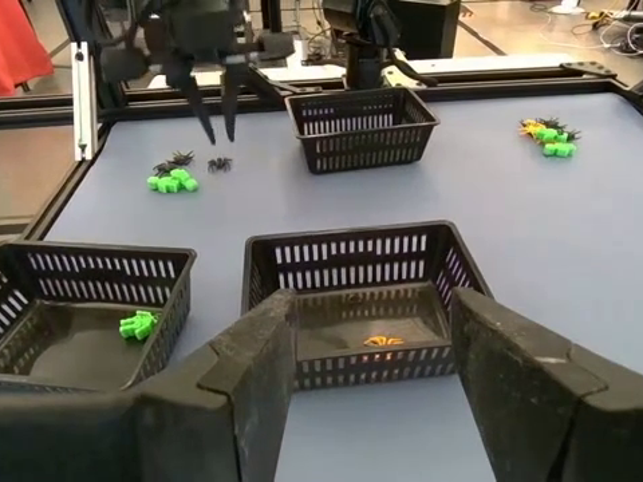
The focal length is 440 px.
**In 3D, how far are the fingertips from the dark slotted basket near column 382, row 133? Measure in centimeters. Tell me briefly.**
The dark slotted basket near column 382, row 133 lies roughly 37.3 centimeters from the fingertips.

